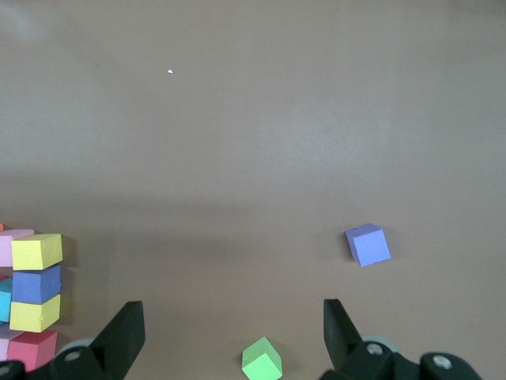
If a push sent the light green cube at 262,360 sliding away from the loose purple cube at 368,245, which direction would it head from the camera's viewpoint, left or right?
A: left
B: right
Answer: A
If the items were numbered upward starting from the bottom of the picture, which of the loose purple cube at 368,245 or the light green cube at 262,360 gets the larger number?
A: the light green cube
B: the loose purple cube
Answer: B
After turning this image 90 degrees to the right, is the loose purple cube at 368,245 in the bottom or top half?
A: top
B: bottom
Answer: B
